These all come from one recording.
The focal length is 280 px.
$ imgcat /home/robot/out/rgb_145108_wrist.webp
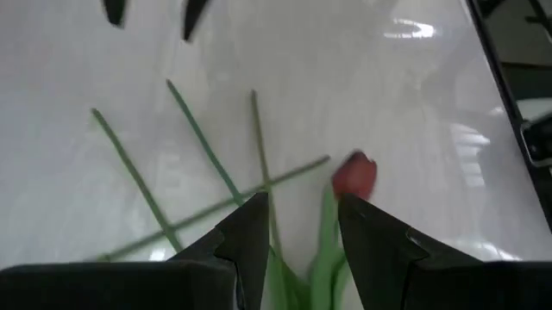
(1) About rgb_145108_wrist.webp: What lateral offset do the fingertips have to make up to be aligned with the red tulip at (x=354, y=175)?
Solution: Right by 4.5cm.
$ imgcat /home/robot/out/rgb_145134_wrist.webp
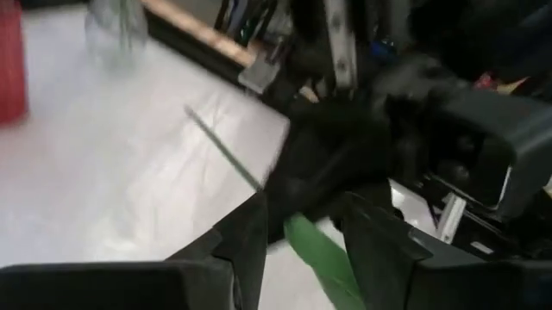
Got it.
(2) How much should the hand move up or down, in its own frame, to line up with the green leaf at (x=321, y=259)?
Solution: Down by 1.8cm.
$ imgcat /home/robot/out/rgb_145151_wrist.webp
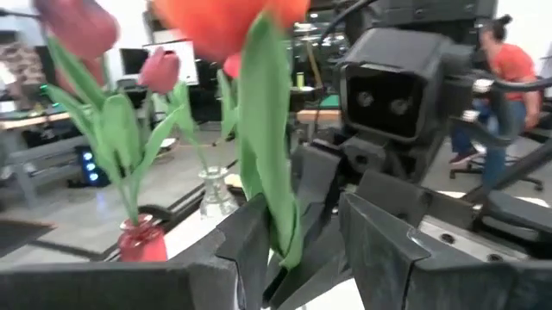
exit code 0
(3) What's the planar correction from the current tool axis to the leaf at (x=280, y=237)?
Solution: Left by 0.9cm, down by 0.5cm.
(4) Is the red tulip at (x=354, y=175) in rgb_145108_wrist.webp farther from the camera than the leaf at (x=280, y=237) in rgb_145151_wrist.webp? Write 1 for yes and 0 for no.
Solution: 1
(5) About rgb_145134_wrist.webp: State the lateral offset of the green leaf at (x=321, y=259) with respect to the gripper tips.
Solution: Right by 0.6cm.
